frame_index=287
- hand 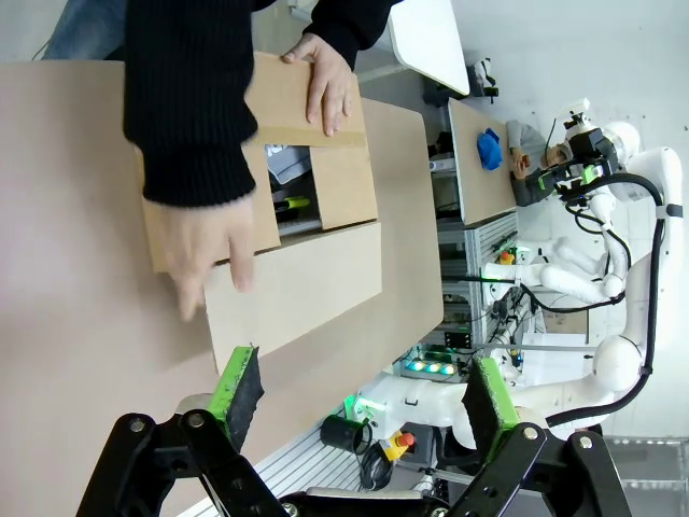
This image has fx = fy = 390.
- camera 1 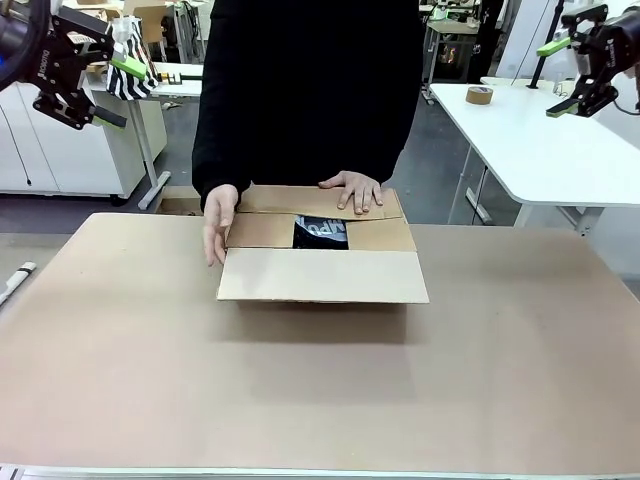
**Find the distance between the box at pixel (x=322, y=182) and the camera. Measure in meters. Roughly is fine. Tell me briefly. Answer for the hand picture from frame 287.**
Somewhere near 0.5 metres.

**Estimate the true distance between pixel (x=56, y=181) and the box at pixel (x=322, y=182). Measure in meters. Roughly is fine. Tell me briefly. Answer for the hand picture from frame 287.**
approx 0.3 metres

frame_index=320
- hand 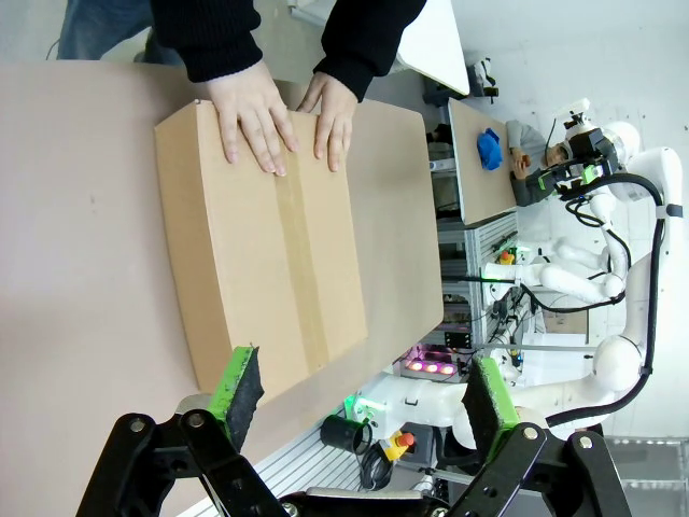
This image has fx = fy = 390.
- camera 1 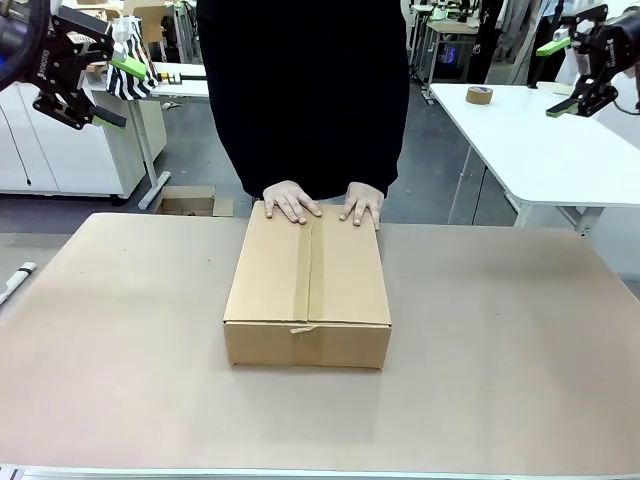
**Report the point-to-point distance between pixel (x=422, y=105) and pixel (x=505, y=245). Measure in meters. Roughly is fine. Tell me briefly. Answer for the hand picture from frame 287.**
Looks like 1.4 metres.

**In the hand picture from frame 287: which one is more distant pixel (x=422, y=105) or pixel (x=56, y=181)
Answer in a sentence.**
The farther one is pixel (x=422, y=105).

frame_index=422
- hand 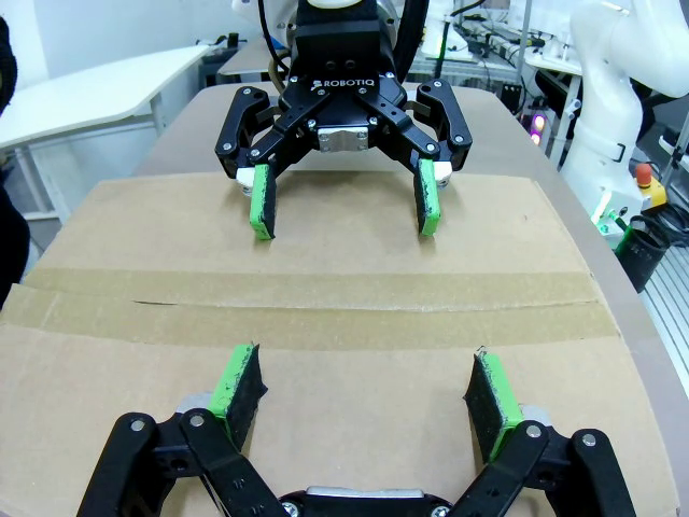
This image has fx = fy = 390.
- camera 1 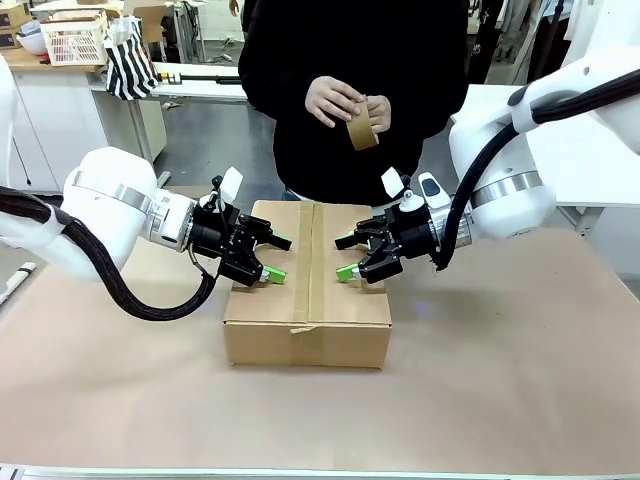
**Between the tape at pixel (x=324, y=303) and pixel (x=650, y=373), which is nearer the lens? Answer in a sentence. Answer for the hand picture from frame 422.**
That's the tape at pixel (x=324, y=303).

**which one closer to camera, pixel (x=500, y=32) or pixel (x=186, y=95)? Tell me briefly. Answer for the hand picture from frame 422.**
Looks like pixel (x=500, y=32).

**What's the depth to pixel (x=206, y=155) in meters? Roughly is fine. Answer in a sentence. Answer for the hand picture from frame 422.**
The camera is 0.5 metres from pixel (x=206, y=155).

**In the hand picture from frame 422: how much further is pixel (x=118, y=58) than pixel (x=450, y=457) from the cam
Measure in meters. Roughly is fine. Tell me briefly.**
Roughly 1.5 metres farther from the camera.

